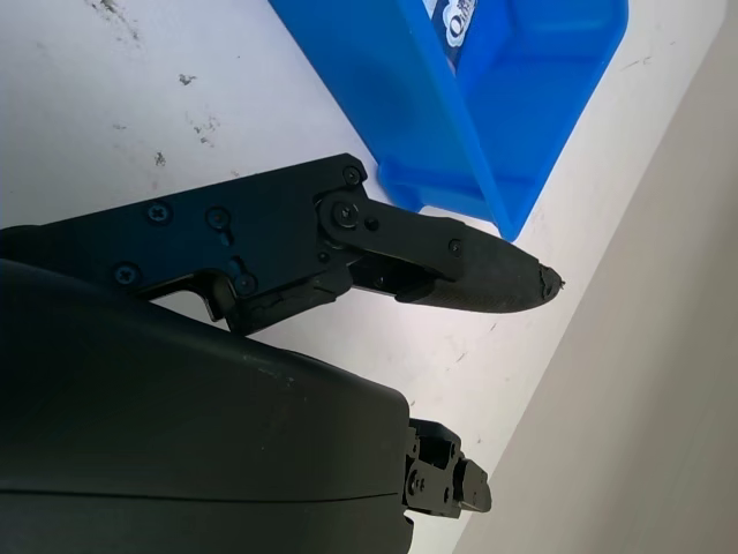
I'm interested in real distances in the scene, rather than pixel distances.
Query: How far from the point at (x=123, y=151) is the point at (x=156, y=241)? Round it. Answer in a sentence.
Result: Taking depth into account, the point at (x=156, y=241) and the point at (x=123, y=151) are 13 centimeters apart.
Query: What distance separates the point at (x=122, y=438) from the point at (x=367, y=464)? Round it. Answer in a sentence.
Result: The point at (x=122, y=438) and the point at (x=367, y=464) sit about 4 centimeters from each other.
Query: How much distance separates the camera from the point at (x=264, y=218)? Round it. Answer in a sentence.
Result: The point at (x=264, y=218) has a depth from the camera of 8 centimeters.
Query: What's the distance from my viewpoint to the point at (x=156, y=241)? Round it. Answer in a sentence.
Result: The z-distance from the camera to the point at (x=156, y=241) is 7 centimeters.
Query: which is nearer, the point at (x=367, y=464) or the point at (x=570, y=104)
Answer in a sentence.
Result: Comparing the point at (x=367, y=464) and the point at (x=570, y=104), the smaller distance from the camera belongs to the point at (x=367, y=464).
